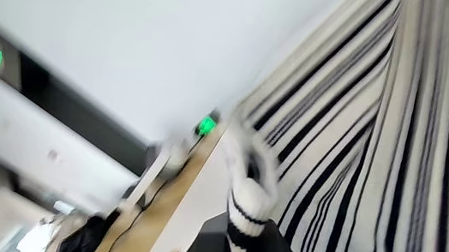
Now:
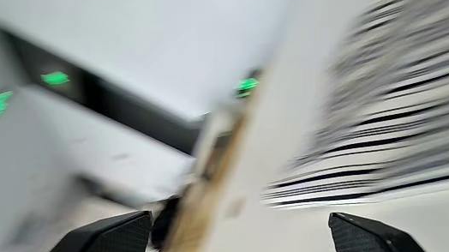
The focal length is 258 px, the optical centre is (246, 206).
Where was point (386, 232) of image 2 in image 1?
on the gripper
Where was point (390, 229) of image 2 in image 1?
on the gripper
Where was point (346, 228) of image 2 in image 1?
on the gripper
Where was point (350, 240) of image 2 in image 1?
on the gripper
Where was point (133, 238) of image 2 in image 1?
on the gripper
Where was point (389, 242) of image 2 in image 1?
on the gripper
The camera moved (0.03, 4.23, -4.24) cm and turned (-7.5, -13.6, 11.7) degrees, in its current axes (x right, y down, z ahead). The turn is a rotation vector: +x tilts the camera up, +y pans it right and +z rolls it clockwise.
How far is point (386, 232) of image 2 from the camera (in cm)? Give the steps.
In image 1: it moves with the camera, so can't triangulate
Depth ≈ 6.9 cm
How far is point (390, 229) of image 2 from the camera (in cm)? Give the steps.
In image 1: it moves with the camera, so can't triangulate
Depth ≈ 7.1 cm
